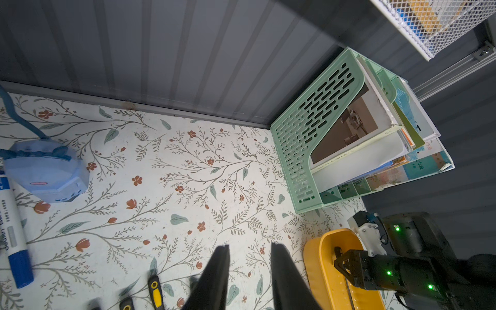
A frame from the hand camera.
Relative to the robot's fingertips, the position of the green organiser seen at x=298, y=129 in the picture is higher.
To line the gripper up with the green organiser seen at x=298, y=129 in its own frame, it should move 13.2cm right and 6.0cm down.
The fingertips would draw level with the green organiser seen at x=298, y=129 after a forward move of 36.4cm.
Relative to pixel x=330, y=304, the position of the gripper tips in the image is higher.
